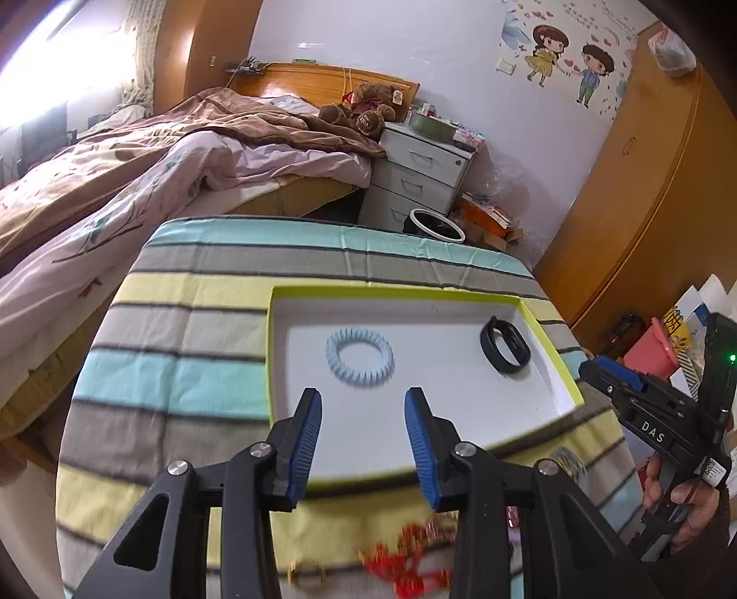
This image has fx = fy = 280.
distance from camera to the spot at pixel (534, 199)? 1278 mm
Can you tell how far the spot at pixel (308, 158) is from the camera? 805 mm
I need to know: is the spot at pixel (324, 286) over 500 mm from the camera? no
